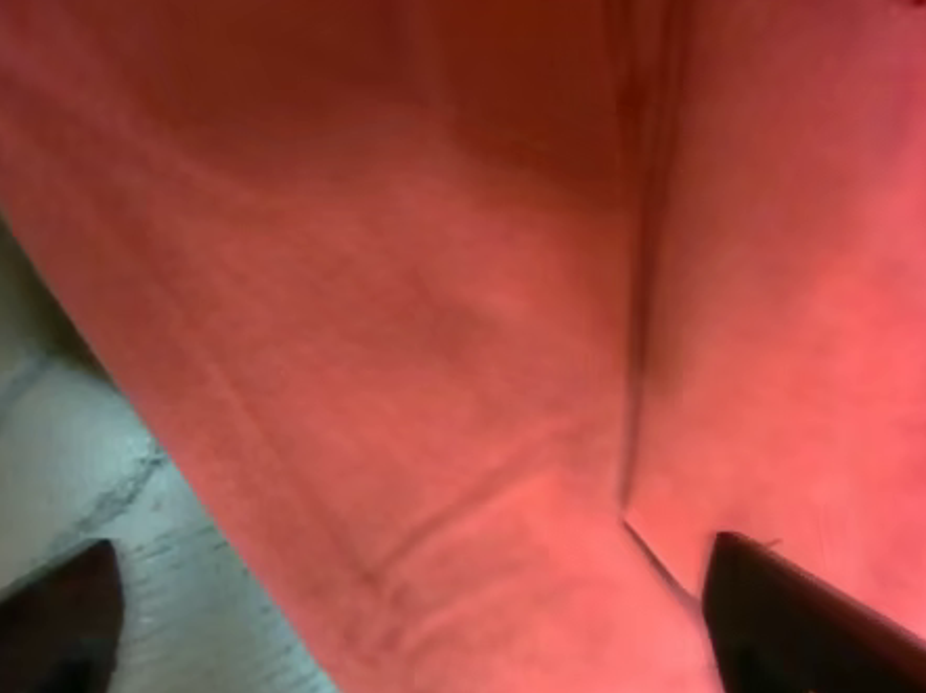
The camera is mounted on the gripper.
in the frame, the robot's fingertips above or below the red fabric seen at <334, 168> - below
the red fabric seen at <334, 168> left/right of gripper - left
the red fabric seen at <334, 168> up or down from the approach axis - up
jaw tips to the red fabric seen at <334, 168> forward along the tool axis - 2.7 cm
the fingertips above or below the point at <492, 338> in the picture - below
